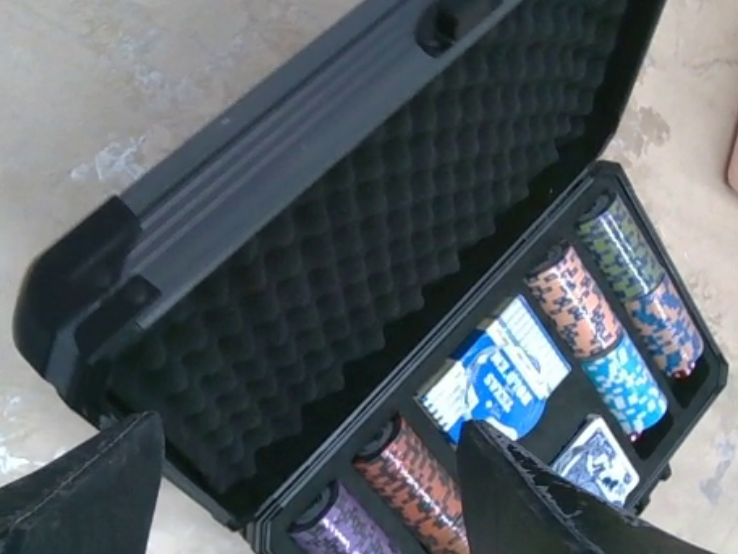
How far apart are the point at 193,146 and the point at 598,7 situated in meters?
0.237

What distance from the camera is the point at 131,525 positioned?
0.396ft

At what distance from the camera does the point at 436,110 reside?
29.3 centimetres

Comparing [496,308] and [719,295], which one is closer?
[496,308]

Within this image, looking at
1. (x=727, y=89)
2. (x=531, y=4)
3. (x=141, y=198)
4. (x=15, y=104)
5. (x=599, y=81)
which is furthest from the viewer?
(x=727, y=89)

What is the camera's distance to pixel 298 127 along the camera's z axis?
213 millimetres

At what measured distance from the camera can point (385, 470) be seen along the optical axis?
0.381 m

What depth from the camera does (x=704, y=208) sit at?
23.27 inches

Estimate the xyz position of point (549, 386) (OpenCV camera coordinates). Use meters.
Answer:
(0.112, 0.068, 0.435)

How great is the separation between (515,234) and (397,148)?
0.534 ft

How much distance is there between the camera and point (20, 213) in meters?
0.351

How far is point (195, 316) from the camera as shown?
24.1 cm

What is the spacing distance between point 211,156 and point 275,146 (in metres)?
0.019

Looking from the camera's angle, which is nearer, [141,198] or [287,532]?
[141,198]

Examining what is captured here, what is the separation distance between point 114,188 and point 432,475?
0.237 m

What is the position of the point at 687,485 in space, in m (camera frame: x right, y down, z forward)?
(0.272, 0.178, 0.597)

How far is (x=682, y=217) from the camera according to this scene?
0.578m

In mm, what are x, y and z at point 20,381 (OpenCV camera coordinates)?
(-181, 54, 353)

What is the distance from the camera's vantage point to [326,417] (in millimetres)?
374

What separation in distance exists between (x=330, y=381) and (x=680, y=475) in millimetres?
377

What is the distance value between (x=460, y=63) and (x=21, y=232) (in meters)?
0.233

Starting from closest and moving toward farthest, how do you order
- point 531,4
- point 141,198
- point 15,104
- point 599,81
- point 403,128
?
point 141,198 < point 403,128 < point 531,4 < point 15,104 < point 599,81

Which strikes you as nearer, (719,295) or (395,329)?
(395,329)
